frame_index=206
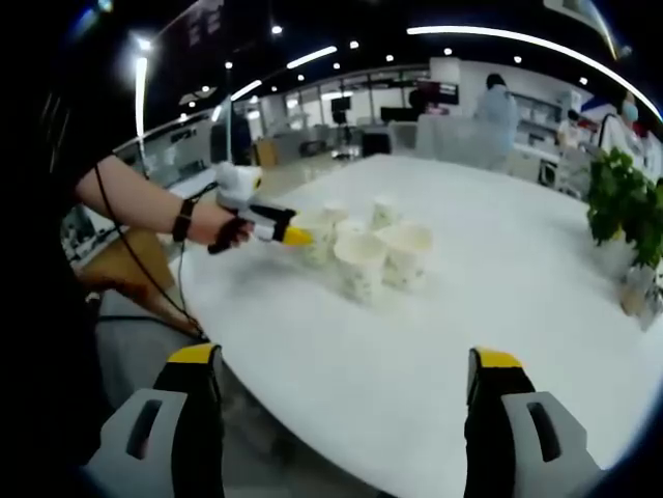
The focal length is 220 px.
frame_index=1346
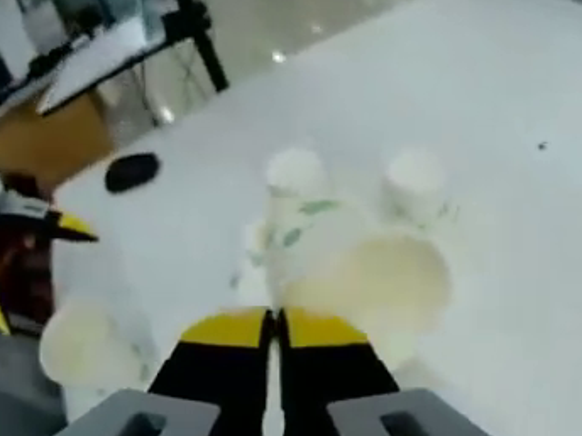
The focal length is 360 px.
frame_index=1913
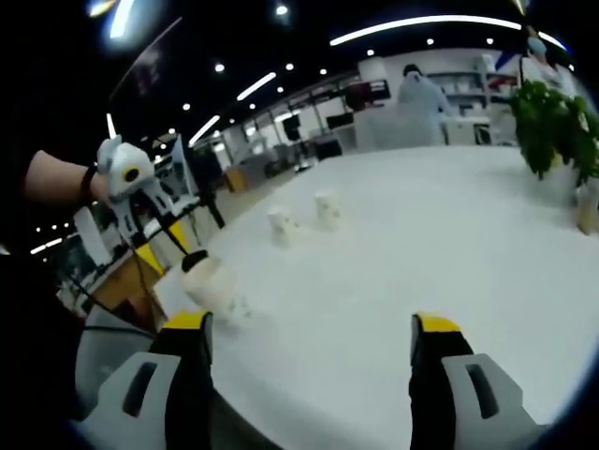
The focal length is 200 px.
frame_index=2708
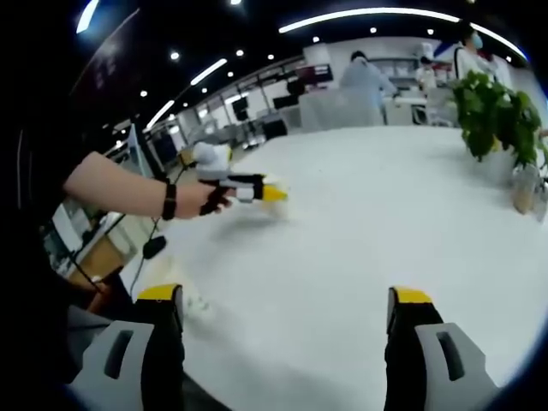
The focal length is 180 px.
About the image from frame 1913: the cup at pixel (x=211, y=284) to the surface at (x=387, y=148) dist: 114.1cm.
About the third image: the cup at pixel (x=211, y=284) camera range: 21.1cm.
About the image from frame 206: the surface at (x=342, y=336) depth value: 27.7cm.
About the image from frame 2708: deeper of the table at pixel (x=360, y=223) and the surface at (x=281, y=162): The surface at (x=281, y=162).
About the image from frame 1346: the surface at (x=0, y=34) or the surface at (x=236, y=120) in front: The surface at (x=236, y=120).
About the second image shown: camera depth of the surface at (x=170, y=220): 43.6cm.
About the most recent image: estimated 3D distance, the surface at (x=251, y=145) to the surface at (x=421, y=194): 533.8cm.
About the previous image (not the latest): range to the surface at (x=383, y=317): 21.3cm.
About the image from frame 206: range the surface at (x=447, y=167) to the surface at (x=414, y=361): 96.4cm.
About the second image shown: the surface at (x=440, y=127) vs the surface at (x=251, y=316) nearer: The surface at (x=251, y=316).
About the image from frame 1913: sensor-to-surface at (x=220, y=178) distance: 541.6cm.
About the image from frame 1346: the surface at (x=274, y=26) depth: 316.2cm.
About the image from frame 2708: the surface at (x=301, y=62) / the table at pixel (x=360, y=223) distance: 582.3cm.
